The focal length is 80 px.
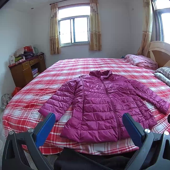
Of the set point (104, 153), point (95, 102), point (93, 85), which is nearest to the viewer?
point (104, 153)

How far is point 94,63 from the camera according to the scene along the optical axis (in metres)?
1.211

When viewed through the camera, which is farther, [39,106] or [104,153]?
[39,106]

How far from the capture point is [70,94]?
484 mm

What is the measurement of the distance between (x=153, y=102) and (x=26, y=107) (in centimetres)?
79.3

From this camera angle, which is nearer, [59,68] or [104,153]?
[104,153]

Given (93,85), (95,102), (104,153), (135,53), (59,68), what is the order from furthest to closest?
(135,53)
(59,68)
(93,85)
(95,102)
(104,153)

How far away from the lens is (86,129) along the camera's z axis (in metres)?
0.290

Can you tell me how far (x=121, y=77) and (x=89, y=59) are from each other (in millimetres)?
1000

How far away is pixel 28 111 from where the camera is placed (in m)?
0.364

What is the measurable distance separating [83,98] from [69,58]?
7.527 feet

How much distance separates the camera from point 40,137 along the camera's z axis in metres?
0.063

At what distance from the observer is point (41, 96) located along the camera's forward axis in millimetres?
503

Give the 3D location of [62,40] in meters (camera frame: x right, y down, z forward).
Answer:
(-0.760, -1.457, 2.297)

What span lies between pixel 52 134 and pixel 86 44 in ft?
8.046

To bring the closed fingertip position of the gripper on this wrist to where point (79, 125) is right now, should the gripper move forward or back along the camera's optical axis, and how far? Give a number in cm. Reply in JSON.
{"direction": "forward", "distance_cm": 17.5}

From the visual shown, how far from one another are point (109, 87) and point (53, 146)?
0.481 meters

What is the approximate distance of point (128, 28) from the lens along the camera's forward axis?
1808mm

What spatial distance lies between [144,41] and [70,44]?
81.56 inches

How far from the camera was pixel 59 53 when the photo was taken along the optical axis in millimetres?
2310

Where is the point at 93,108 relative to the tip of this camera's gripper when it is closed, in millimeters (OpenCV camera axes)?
(34, 68, 239)

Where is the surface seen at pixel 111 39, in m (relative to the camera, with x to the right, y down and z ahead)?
(0.781, -1.404, 2.083)

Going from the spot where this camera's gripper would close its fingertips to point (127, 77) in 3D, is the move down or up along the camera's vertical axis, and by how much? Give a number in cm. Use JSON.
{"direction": "up", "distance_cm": 12.5}

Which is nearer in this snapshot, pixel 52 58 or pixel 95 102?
pixel 95 102

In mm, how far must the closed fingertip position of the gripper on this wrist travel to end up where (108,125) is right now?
223

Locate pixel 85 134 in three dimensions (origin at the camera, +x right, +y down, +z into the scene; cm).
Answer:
(-0.2, 19.0, 26.9)

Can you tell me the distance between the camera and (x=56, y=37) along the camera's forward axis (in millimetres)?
2067
